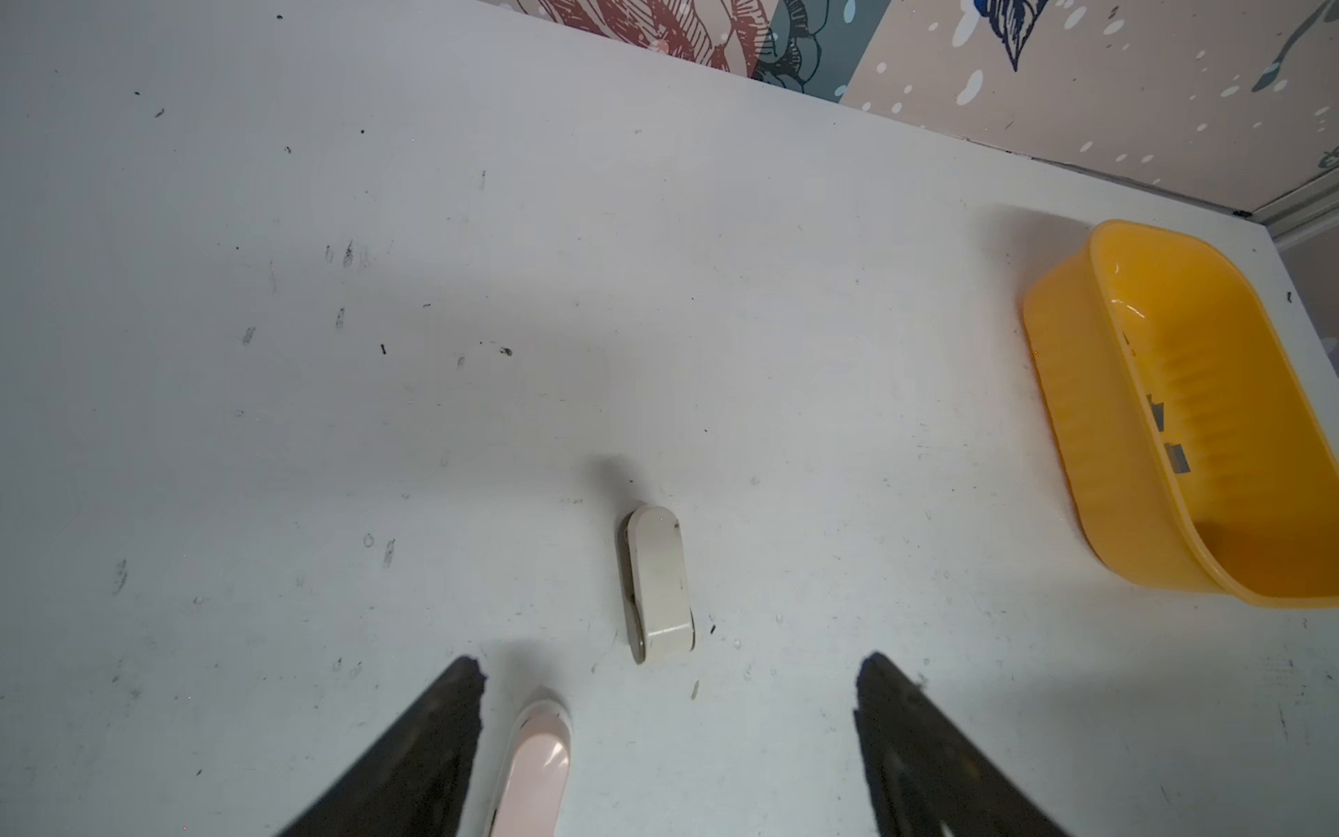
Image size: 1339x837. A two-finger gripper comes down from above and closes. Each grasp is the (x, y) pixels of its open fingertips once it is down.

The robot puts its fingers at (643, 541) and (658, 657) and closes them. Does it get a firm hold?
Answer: No

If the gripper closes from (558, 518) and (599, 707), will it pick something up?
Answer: No

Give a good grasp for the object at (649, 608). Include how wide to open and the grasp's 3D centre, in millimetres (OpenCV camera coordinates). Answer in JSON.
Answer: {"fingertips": [[605, 594], [692, 573]], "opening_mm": 45, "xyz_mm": [-8, 81, 233]}

